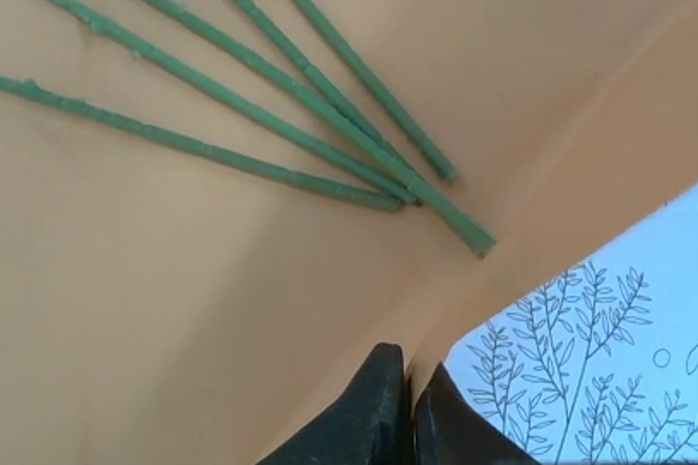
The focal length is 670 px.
Query: In this wrist-cam shot, is the thin green stem at (101, 26) on the left or the right side of the fingers? Return JSON.
Result: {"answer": "left"}
Query: From the fingertips, how far forward (along the gripper axis) is the thin green stem at (101, 26)? Give it in inches. Return JSON.
Result: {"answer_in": 5}
